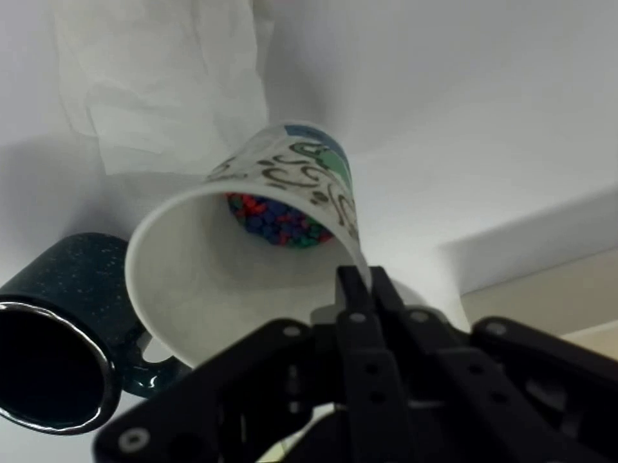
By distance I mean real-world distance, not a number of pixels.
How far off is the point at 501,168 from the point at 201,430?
24.1cm

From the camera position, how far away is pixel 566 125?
10.38 inches

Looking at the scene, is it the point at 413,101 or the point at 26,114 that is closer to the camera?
the point at 413,101

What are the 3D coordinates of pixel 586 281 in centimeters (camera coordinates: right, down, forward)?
(16.0, 2.9, 28.5)

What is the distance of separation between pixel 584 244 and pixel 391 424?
0.26 metres

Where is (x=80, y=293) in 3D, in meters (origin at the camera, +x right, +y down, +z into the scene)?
(-0.135, 0.037, 0.270)

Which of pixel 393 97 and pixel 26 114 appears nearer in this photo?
pixel 393 97

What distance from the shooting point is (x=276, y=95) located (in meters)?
0.27

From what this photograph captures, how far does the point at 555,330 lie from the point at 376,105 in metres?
0.16

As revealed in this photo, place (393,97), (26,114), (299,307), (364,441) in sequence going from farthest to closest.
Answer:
(26,114), (393,97), (299,307), (364,441)

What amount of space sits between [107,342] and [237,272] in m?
0.10

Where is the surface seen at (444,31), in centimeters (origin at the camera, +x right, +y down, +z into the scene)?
(6.9, -10.2, 24.7)

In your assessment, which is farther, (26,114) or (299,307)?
(26,114)

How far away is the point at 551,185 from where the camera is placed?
0.28m

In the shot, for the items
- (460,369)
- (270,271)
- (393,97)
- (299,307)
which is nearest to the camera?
(460,369)

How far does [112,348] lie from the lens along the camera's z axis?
0.27 meters

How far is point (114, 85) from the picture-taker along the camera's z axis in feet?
0.87

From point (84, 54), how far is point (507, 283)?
28.9 cm

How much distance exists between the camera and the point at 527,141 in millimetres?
269

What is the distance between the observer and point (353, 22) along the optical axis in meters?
0.25

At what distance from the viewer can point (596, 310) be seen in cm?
26.6

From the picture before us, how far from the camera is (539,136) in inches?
10.52

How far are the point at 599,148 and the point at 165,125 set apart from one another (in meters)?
0.24
